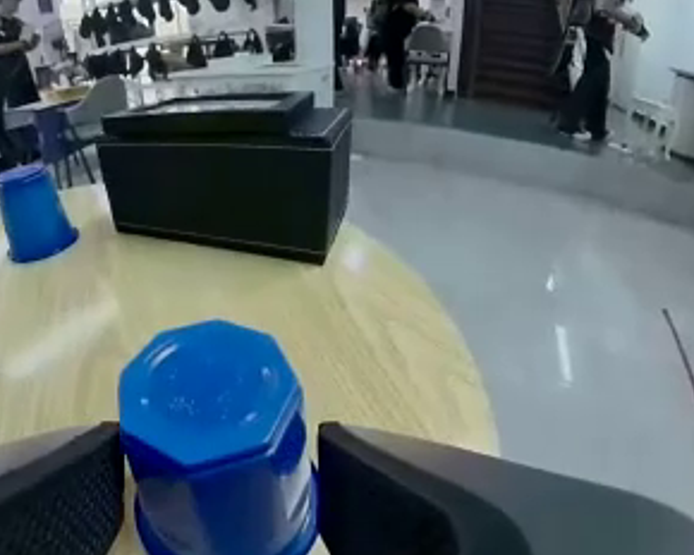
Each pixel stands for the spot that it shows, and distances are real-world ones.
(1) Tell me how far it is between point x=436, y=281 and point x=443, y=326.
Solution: approx 139.3cm
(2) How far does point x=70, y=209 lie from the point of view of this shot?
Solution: I'd say 33.3cm.
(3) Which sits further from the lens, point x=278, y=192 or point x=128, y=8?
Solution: Point x=128, y=8 lies farther out.
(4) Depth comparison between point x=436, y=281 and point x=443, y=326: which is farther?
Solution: Point x=436, y=281 is the more distant one.
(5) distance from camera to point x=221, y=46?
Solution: Roughly 216.6cm.
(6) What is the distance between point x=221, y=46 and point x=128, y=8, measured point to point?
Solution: approx 105.0cm
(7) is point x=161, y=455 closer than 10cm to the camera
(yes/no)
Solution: yes
